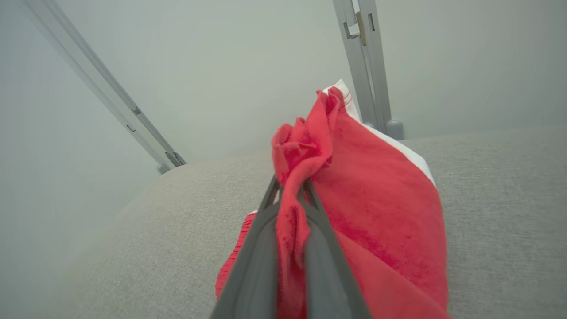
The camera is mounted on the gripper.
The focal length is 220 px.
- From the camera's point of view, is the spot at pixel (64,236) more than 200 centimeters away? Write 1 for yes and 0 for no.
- 0
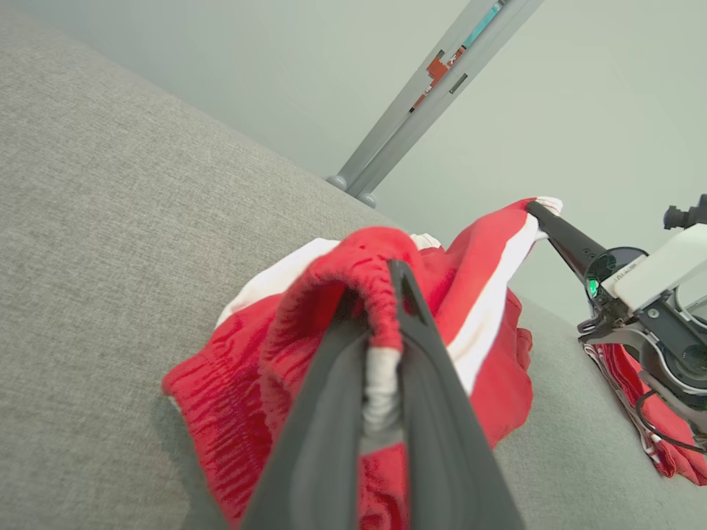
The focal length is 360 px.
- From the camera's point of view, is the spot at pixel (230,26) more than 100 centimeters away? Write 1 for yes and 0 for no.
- 0
